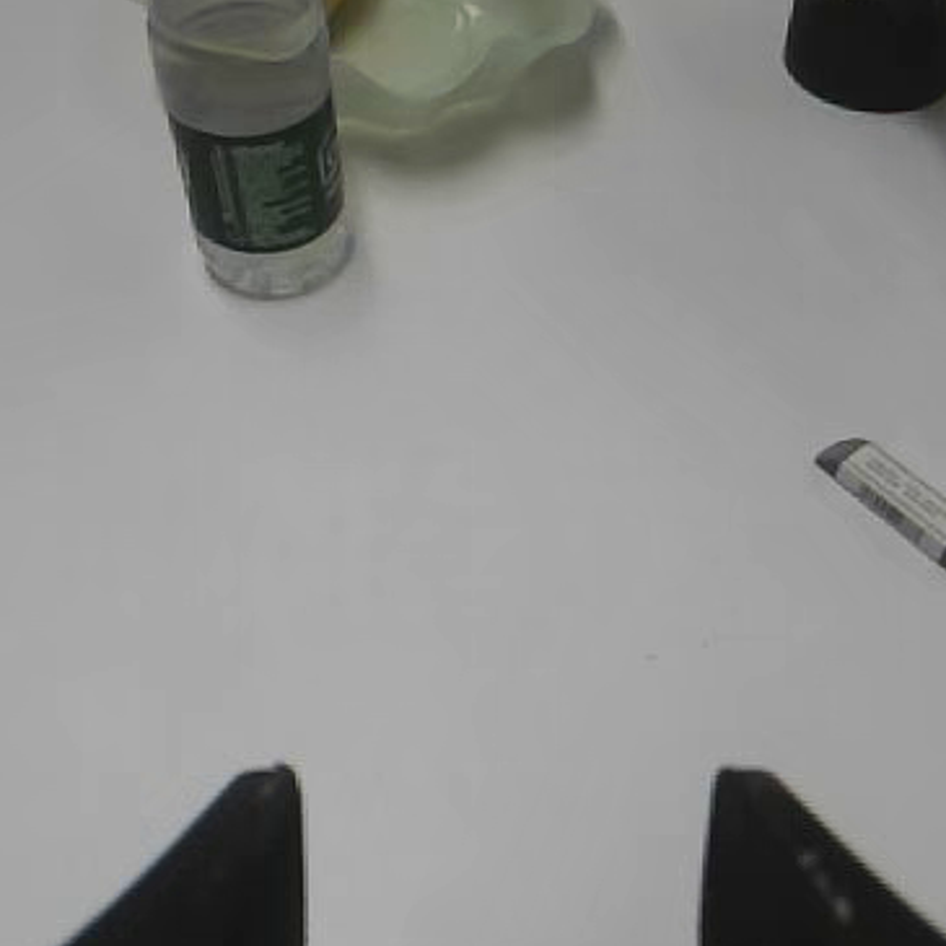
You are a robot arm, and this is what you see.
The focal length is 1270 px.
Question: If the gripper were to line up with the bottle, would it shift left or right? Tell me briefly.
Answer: I'd say left.

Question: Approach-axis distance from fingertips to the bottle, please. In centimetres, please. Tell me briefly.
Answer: The bottle is 33.9cm ahead.

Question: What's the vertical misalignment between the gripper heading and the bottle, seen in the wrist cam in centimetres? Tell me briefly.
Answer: Nudge it 7.3cm up.

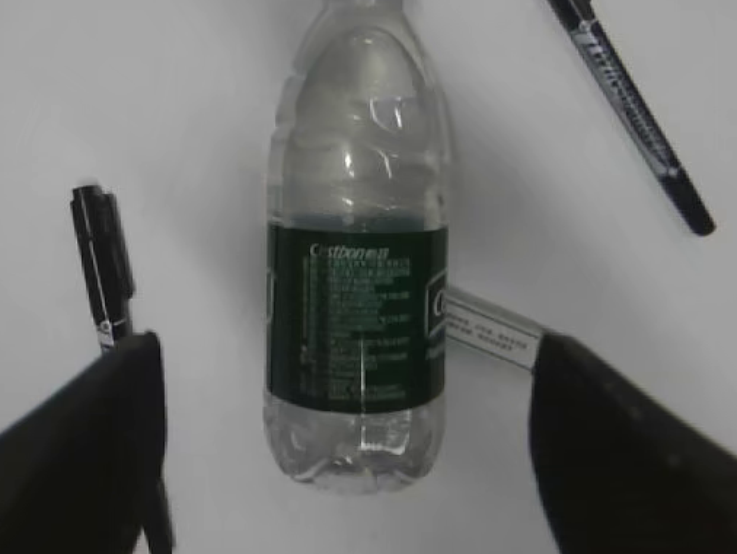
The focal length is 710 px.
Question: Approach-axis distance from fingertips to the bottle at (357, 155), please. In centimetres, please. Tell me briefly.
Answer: The bottle at (357, 155) is 10.2cm ahead.

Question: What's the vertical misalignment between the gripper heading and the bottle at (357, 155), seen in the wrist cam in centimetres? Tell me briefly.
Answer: Nudge it 0.7cm up.

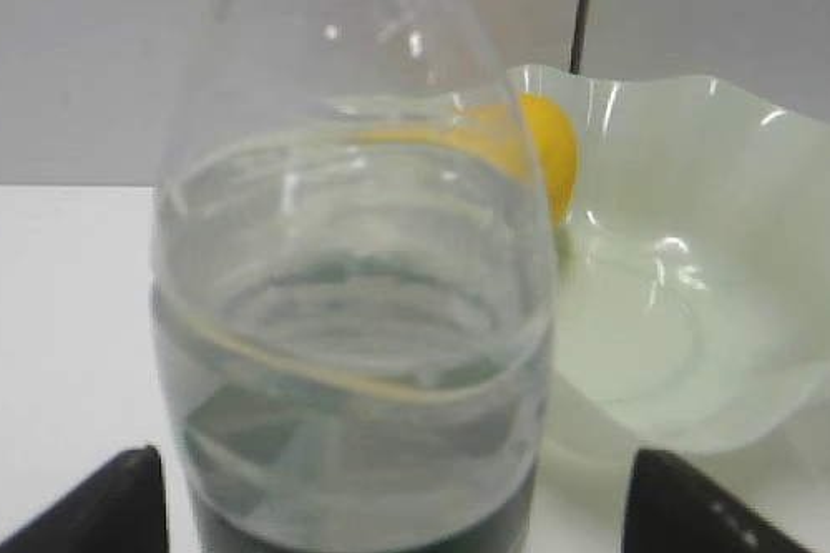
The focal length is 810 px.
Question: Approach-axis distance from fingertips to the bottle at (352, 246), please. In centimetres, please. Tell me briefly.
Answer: The bottle is 16.9cm ahead.

